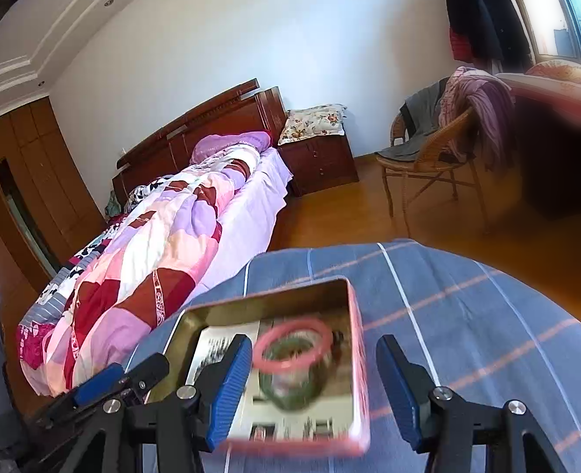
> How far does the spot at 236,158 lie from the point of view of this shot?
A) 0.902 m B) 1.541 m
B
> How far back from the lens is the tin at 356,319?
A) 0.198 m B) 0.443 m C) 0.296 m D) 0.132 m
A
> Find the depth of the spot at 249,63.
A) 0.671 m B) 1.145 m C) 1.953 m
C
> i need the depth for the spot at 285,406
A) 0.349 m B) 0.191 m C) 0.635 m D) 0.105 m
B
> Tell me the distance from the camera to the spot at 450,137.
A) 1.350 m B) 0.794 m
B
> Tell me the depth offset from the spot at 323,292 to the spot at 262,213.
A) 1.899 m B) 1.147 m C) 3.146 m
B
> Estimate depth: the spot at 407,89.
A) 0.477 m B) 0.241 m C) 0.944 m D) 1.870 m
D
